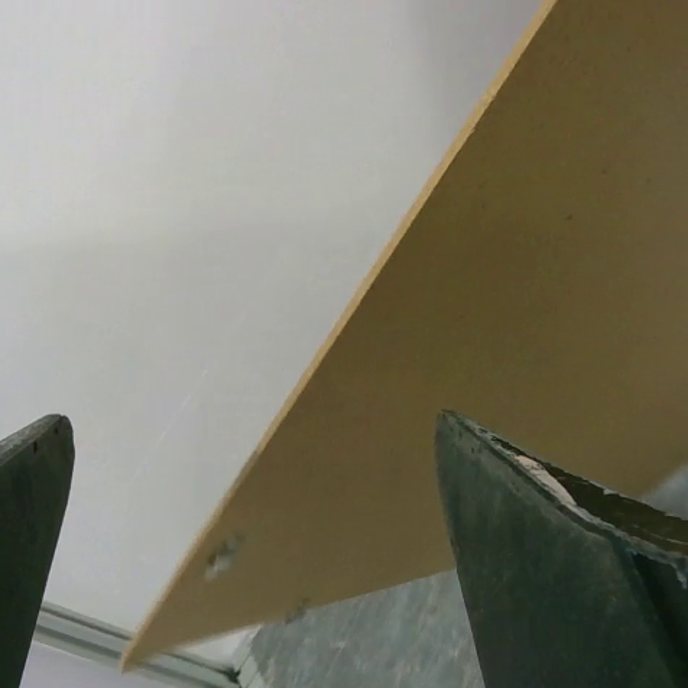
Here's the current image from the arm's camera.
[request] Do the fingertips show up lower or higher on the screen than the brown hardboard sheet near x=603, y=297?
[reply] Lower.
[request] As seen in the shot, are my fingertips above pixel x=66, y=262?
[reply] No.
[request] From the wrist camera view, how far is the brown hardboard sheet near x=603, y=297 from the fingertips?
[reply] 13.2 cm.
